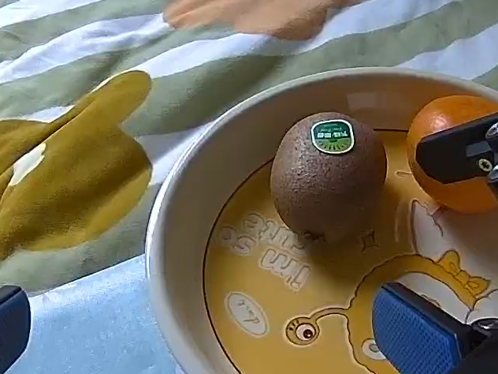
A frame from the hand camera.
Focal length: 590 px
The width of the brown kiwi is 1.9 inches.
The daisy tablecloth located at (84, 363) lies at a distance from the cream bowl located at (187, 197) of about 3.3 inches.
